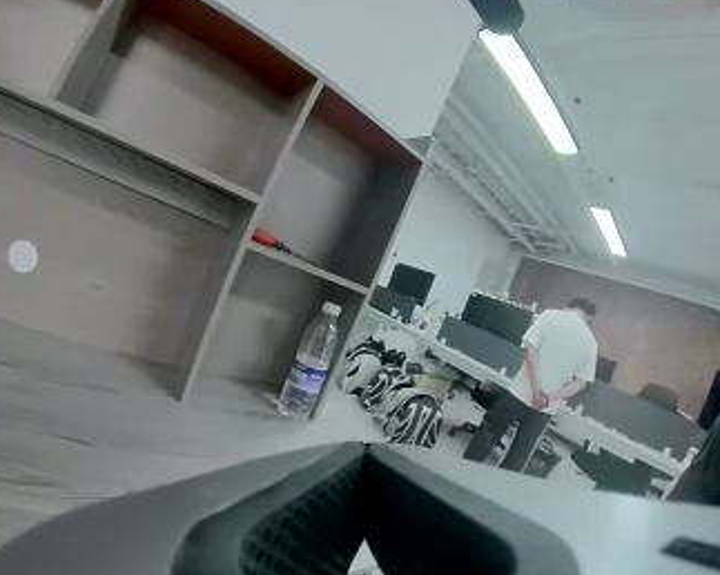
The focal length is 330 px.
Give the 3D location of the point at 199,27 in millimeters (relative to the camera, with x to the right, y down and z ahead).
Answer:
(-246, -398, 412)

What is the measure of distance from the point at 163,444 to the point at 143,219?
35.3 centimetres

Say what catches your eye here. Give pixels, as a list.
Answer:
- water bottle (306,364)

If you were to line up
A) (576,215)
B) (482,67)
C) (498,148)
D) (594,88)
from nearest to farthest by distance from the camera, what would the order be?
(594,88) < (482,67) < (498,148) < (576,215)

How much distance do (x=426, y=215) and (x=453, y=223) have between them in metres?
0.50

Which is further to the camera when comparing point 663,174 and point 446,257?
point 446,257

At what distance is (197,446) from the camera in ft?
1.29

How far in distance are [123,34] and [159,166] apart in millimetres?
224

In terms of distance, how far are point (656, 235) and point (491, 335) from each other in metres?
2.76

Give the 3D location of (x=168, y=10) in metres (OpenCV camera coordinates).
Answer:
(-0.286, -0.414, 0.377)

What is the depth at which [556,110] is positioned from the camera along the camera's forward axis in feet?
6.00

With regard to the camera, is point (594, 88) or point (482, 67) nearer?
point (594, 88)

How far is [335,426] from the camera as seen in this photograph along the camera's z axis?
2.097ft

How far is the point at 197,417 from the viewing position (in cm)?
45.9

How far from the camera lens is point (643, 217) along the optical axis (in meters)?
3.09

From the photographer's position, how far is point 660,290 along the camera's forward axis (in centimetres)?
363.9

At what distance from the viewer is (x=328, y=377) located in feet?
2.08

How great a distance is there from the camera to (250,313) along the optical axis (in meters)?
0.65
